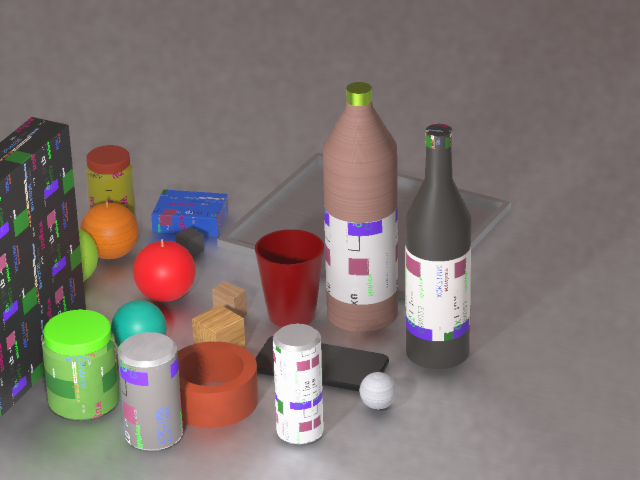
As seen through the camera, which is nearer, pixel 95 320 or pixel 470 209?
pixel 95 320

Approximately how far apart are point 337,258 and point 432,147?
227 mm

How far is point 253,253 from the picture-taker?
2789 millimetres

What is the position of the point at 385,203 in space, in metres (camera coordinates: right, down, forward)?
(0.077, -0.043, 2.554)

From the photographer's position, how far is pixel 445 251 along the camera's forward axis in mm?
2480

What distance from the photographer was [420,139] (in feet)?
10.004

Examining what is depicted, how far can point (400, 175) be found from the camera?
2.941m

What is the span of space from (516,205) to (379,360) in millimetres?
416

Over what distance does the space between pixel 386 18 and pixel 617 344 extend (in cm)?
95.3

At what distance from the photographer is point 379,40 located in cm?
332.2

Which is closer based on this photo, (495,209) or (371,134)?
(371,134)

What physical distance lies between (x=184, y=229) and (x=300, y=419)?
19.45 inches

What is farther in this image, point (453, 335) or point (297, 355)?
point (453, 335)

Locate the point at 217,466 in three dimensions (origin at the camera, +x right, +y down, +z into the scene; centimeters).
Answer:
(-11.4, 25.2, 241.3)

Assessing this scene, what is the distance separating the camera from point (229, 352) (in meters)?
2.523

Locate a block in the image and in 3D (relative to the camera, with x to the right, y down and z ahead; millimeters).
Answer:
(219,327), at (-119, 104, 2570)

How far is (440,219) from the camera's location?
2466 mm

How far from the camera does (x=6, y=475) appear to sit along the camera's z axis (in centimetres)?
240.8
